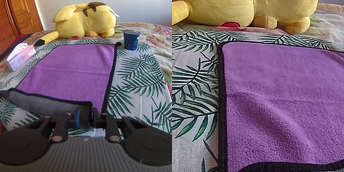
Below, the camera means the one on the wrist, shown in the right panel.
Query: Is the purple towel at (302, 101) less than 6 in out from the lens?
Result: no
Query: how far away is the point at (199, 31) from the camera in this shot
Result: 17.6 in
Query: Please estimate how far the point at (194, 58) lies from the purple towel at (302, 101).
Result: 6.8 in
Query: which is deeper the point at (194, 58) or the point at (172, 116)
Result: the point at (194, 58)
Query: is the point at (235, 140) further away than 20 in from cam
Result: no
